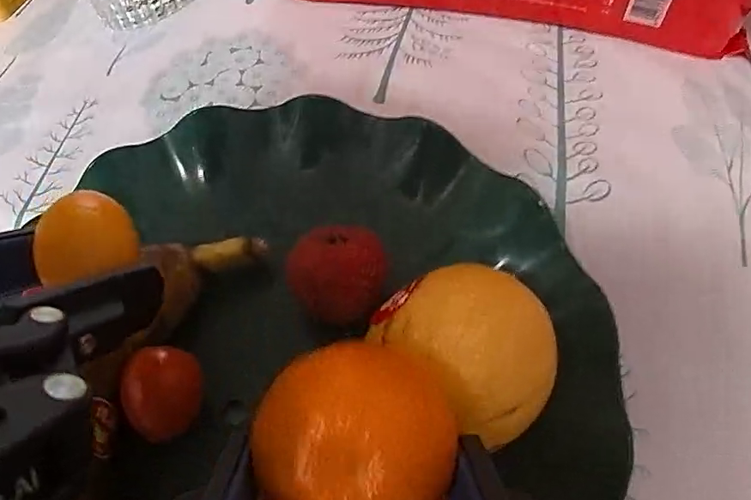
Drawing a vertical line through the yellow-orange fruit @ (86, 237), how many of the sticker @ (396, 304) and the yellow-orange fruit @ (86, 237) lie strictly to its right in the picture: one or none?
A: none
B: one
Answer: B
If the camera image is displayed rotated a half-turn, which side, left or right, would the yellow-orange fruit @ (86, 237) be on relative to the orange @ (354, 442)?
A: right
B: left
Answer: A
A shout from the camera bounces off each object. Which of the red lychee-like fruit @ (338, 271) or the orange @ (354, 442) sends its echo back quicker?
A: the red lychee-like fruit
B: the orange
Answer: B
